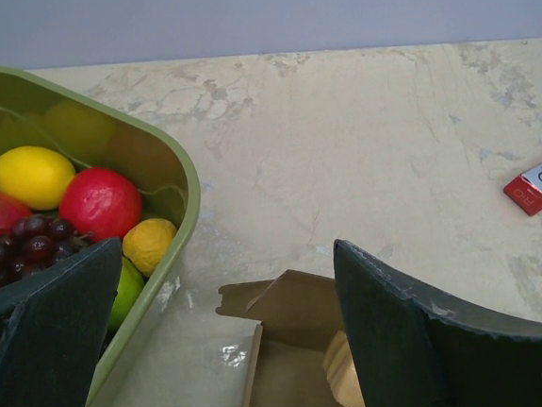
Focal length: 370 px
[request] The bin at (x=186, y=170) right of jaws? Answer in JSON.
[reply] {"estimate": false}
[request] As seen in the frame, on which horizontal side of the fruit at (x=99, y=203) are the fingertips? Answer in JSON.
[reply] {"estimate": "right"}
